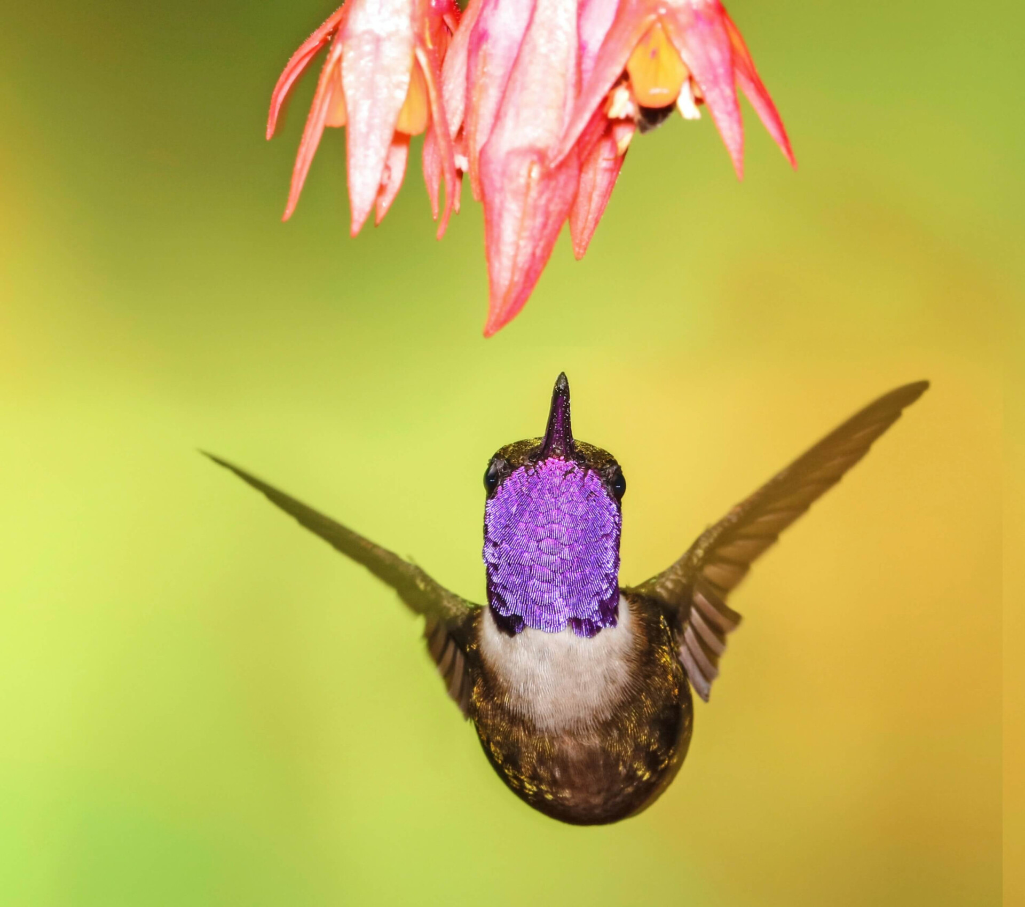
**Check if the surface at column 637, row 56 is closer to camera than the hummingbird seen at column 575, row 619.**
yes

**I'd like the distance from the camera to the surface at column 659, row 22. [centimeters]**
The surface at column 659, row 22 sits about 10.4 cm away.

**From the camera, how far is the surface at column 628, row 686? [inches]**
Estimated at 5.8 in.

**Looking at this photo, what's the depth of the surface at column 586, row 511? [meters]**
The surface at column 586, row 511 sits about 0.137 m away.

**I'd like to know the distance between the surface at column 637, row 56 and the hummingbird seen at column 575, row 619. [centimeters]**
Approximately 5.6 cm.

